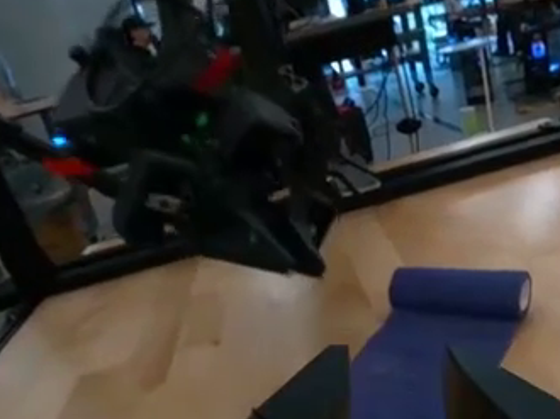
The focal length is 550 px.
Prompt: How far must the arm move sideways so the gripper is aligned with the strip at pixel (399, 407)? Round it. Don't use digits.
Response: One inch to the right

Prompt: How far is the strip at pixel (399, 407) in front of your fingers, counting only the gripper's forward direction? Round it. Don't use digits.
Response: Seven inches

